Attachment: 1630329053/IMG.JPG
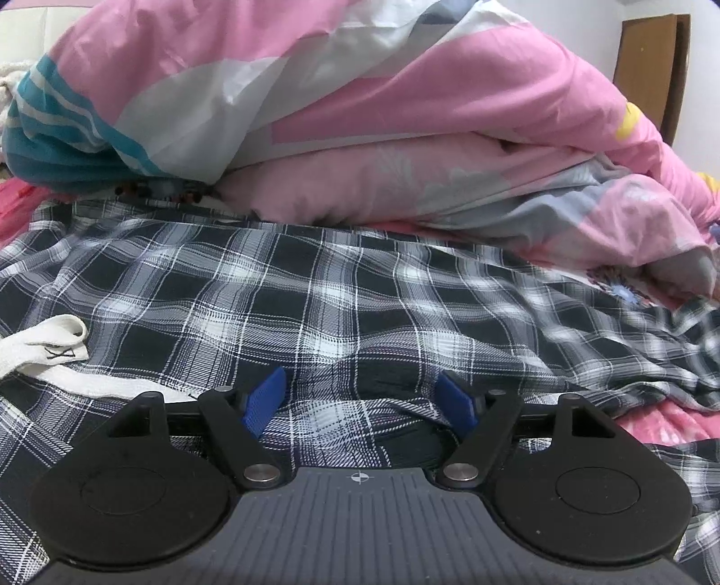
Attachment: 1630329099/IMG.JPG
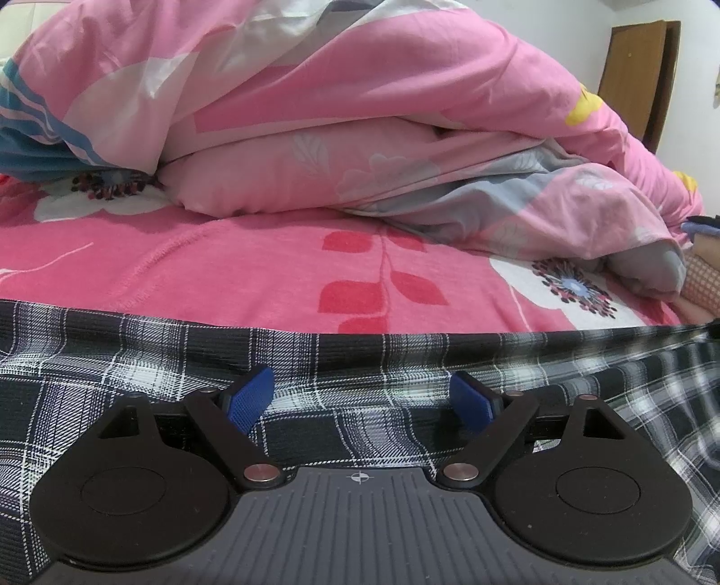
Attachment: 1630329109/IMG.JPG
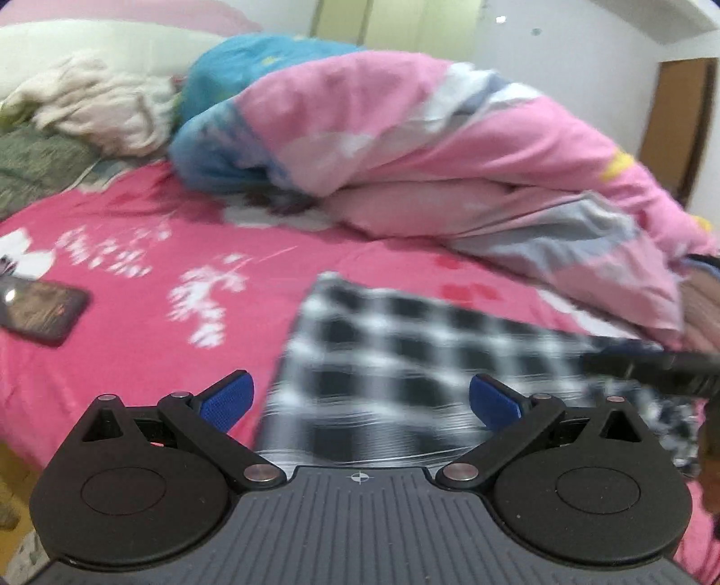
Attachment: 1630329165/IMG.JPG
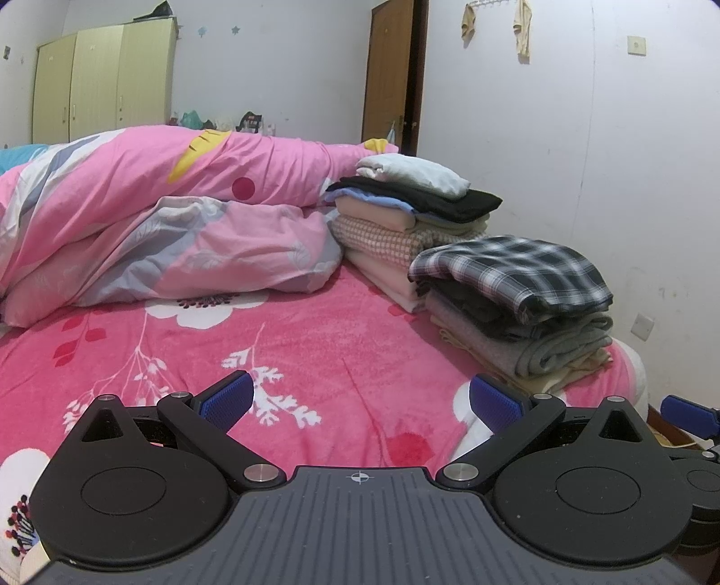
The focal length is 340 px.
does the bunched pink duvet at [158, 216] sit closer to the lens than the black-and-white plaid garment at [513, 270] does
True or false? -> False.
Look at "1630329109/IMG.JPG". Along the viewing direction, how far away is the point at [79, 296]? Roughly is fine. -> Approx. 25 centimetres.
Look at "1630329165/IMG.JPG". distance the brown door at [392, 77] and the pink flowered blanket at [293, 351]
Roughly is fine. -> Approx. 208 centimetres.
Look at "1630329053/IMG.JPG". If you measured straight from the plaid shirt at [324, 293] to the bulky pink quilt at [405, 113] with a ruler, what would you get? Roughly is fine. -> Approx. 16 centimetres.
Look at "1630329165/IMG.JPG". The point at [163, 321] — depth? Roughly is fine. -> Approx. 50 centimetres.
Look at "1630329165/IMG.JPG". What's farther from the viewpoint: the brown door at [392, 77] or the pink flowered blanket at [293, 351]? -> The brown door.
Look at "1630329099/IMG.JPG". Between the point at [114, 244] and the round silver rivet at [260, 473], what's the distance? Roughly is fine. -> Approx. 25 centimetres.
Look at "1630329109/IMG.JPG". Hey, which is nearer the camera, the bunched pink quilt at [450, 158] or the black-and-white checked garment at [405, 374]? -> The black-and-white checked garment.
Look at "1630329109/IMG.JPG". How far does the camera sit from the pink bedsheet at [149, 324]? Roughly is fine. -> Approx. 26 centimetres.
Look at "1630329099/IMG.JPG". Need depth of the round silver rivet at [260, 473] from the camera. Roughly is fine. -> Approx. 6 centimetres.
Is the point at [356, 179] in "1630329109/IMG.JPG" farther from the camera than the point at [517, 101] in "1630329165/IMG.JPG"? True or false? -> False.
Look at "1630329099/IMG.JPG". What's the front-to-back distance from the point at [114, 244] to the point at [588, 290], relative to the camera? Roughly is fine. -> Approx. 15 centimetres.
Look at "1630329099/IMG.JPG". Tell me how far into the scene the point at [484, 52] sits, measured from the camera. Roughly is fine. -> Approx. 25 centimetres.
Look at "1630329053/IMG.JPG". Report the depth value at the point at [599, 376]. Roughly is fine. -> Approx. 19 centimetres.
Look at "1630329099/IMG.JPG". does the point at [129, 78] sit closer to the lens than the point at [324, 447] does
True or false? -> False.
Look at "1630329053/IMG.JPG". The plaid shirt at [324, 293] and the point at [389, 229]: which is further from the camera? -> The point at [389, 229].
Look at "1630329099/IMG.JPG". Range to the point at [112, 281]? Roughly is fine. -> Approx. 18 centimetres.
